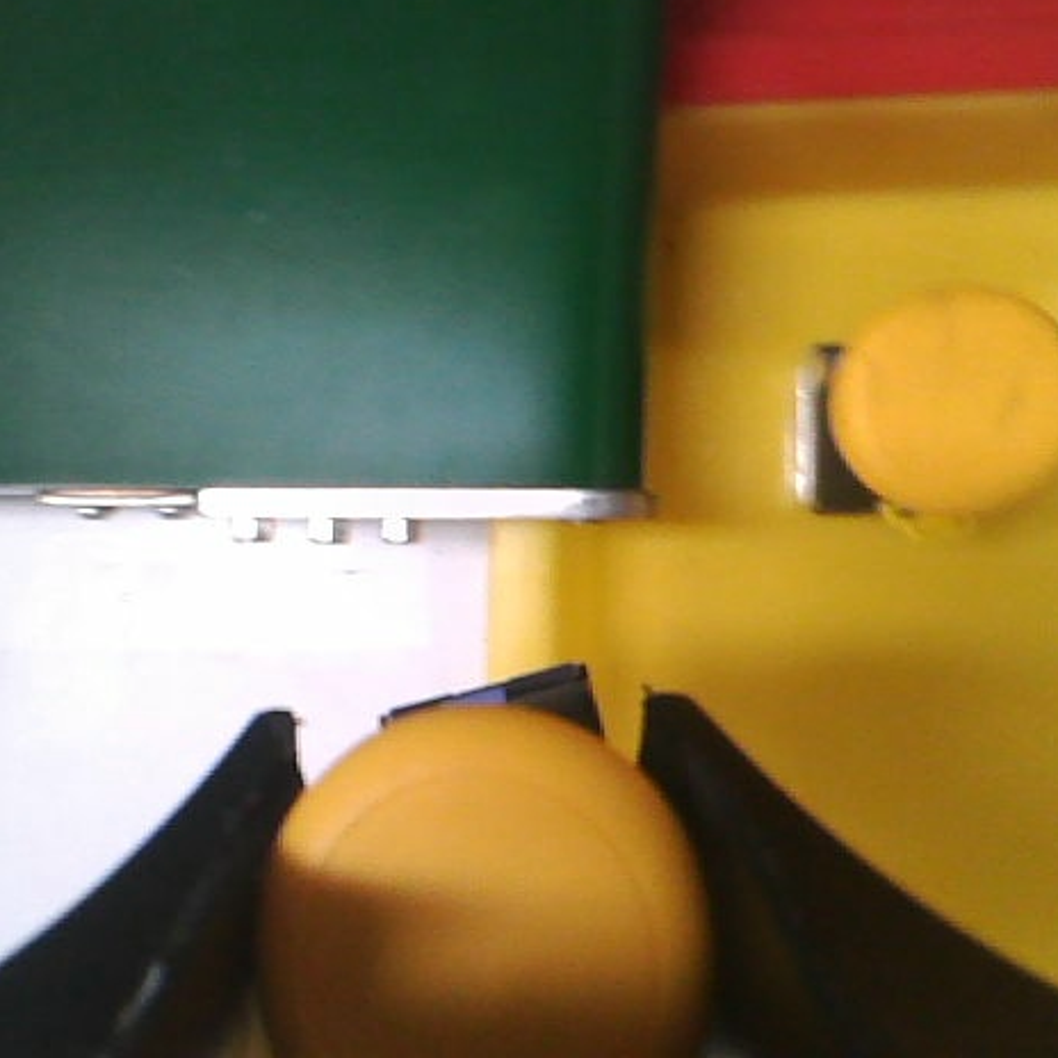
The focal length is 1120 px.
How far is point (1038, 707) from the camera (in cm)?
24.6
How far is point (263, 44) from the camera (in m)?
0.207
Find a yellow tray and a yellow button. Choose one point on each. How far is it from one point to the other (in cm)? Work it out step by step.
Yellow tray: at (974, 703), depth ≈ 24.8 cm
Yellow button: at (958, 386), depth ≈ 18.1 cm
Offset across the image ≈ 7.2 cm
Depth offset = 24.8 - 18.1 = 6.7 cm
Total distance = √(offset across the image² + depth offset²) = √(7.2² + 6.7²) = 9.8 cm
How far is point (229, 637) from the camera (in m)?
0.276
